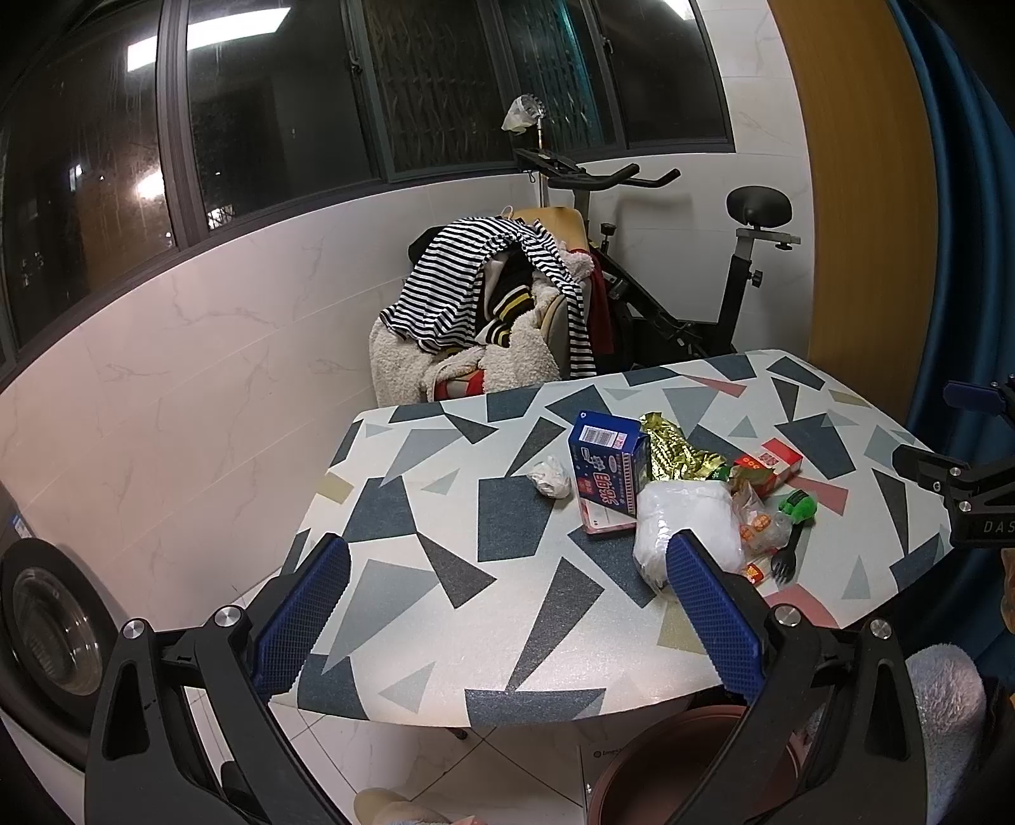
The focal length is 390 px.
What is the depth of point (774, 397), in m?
0.556
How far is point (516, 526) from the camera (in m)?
0.451
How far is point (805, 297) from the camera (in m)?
1.008
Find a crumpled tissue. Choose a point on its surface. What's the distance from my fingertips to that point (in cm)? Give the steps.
Where the fingertips would meet: pixel (503, 523), depth ≈ 13.1 cm
Crumpled tissue: pixel (550, 478), depth ≈ 45.7 cm
Ahead = object depth - fingertip depth = 45.7 - 13.1 = 32.6 cm
Right of the fingertips ≈ 5.5 cm
Down from the fingertips ≈ 3.2 cm
Total distance = sqrt(ahead^2 + right^2 + down^2) = sqrt(32.6^2 + 5.5^2 + 3.2^2) = 33.2 cm
